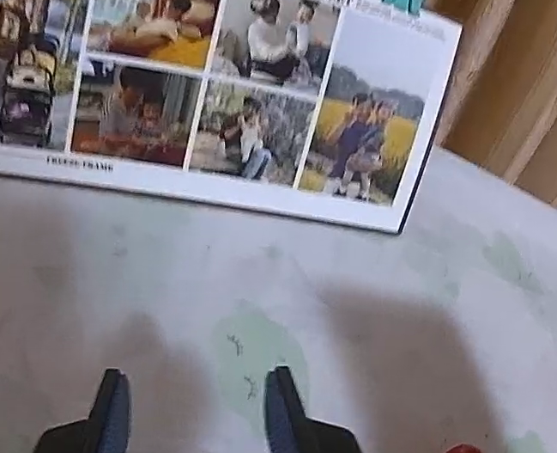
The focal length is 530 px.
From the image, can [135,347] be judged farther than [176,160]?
No

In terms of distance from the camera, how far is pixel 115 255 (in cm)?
24.6

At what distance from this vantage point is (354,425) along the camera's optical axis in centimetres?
22.0

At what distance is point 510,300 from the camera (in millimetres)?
340

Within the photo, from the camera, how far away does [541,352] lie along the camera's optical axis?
12.17 inches

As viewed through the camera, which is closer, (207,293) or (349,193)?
(207,293)

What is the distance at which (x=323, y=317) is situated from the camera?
0.265 metres

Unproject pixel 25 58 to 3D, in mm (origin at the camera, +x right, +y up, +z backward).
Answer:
(-125, 87, -236)

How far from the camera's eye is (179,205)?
0.291m

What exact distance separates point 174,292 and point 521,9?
70.5cm

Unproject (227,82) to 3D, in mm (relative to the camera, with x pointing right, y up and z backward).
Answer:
(-26, 77, -272)

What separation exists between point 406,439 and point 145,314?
133mm

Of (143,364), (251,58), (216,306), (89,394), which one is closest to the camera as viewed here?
(89,394)

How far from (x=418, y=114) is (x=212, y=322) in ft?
0.590

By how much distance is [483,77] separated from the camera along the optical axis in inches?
30.17

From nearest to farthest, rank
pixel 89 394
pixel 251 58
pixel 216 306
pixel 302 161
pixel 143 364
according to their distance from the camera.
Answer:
pixel 89 394 < pixel 143 364 < pixel 216 306 < pixel 251 58 < pixel 302 161

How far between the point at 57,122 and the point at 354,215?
0.184 meters

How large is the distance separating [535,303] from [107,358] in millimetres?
297

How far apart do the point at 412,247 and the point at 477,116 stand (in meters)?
0.527

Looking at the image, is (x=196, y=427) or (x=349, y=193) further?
(x=349, y=193)

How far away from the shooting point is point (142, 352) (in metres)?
0.210

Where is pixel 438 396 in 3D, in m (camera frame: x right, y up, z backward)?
(0.083, -0.085, -0.251)

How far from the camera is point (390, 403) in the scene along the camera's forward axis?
0.777 feet
